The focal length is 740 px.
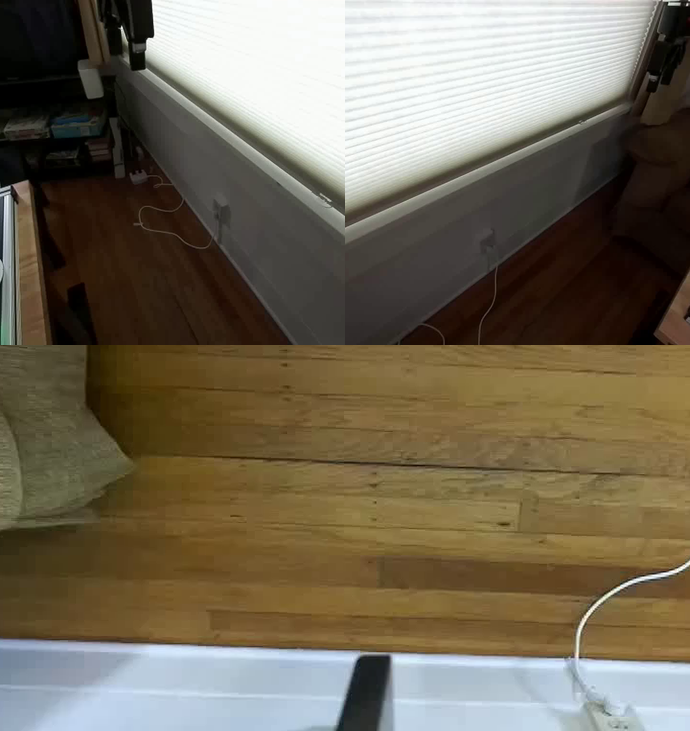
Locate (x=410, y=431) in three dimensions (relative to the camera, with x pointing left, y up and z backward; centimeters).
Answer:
(-10.4, 16.4, -117.1)

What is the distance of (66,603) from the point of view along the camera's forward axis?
1304mm

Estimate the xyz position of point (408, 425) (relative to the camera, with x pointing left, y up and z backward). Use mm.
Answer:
(-101, 175, -1169)

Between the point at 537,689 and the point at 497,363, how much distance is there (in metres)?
0.505

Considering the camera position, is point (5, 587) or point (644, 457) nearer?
point (644, 457)

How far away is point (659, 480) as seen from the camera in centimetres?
113.2

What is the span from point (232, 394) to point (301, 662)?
0.435m

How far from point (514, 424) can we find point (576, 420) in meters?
0.096

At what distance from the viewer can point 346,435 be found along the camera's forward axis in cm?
118.5

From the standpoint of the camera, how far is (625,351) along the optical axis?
1100 millimetres

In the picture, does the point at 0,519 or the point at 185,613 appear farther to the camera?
the point at 185,613

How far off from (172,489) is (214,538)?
100 millimetres

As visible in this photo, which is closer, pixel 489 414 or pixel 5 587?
pixel 489 414

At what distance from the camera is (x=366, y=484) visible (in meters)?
1.197

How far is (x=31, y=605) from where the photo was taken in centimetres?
131.1

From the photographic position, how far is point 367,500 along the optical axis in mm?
1203

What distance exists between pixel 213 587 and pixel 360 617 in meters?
0.246

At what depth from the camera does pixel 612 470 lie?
1.140 meters

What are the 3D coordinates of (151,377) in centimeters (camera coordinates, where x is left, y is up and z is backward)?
(28.9, 24.1, -120.7)

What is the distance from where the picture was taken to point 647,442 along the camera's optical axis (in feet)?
3.682

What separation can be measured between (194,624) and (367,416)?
452 mm
